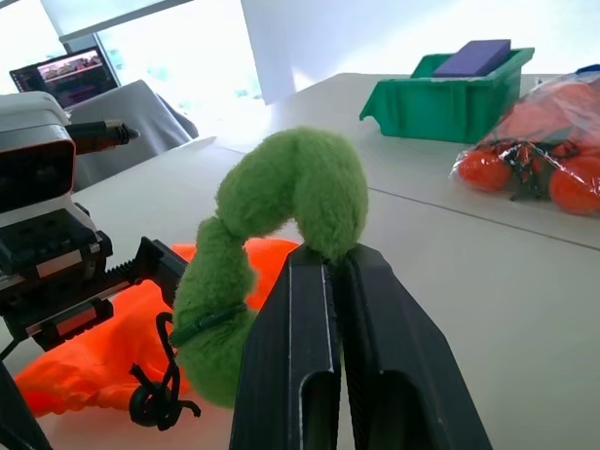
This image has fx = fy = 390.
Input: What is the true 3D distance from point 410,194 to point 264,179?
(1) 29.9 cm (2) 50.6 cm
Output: 1
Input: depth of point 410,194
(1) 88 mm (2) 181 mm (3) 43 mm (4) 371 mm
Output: 4
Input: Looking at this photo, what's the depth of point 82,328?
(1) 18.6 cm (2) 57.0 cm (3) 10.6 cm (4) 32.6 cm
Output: 1
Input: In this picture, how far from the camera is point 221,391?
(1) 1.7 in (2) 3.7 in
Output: 2
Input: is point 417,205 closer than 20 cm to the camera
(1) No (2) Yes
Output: 1
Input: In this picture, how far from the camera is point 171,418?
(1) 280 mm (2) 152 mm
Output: 2
